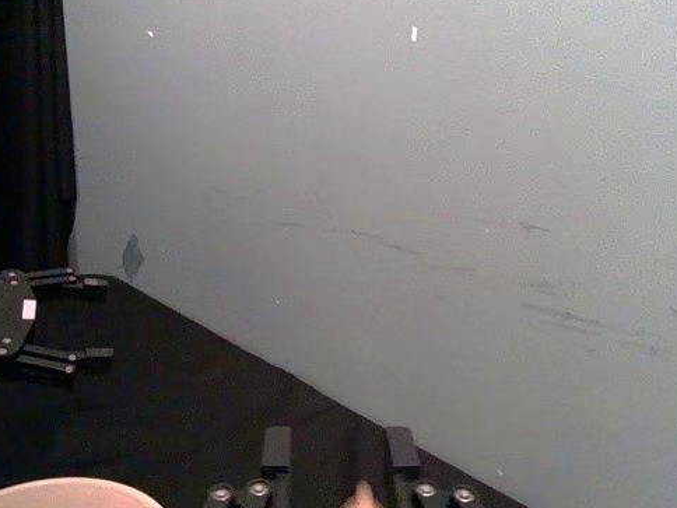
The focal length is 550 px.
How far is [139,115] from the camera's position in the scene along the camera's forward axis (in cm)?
77.6

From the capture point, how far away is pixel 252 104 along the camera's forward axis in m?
0.613

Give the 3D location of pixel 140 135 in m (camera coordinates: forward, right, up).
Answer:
(0.779, -0.283, 0.170)

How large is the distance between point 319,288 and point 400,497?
1.459 ft

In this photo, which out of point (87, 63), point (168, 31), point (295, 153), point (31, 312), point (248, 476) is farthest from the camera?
point (87, 63)

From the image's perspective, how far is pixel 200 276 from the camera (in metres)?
0.722

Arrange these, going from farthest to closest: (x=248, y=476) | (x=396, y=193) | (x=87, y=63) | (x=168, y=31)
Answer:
1. (x=87, y=63)
2. (x=168, y=31)
3. (x=396, y=193)
4. (x=248, y=476)

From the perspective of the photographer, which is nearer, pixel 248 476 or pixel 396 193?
pixel 248 476

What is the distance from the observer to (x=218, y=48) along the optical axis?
0.640 meters

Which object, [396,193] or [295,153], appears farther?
[295,153]

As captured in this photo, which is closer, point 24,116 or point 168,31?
point 168,31

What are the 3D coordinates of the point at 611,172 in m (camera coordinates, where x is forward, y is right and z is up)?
(0.380, 0.184, 0.055)

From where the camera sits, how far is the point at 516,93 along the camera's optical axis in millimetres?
417

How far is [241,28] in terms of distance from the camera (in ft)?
2.002

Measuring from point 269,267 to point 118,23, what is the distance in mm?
450

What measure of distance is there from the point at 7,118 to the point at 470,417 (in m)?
0.875

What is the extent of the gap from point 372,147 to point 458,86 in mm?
97

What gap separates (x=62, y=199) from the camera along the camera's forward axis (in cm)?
93.4

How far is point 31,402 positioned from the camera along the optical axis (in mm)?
502

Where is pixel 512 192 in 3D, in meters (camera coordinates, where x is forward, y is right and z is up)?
(0.428, 0.132, 0.047)

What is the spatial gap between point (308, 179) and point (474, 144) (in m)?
0.187

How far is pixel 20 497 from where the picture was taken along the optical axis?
0.942ft
